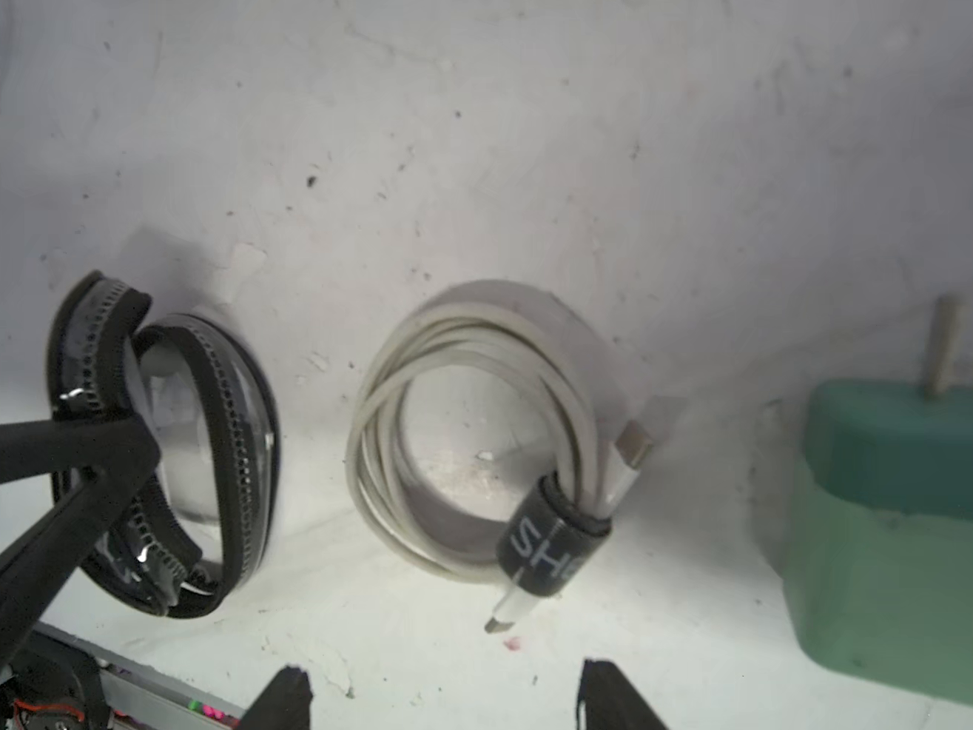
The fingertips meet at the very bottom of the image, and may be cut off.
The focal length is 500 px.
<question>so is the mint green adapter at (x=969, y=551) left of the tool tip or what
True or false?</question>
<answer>false</answer>
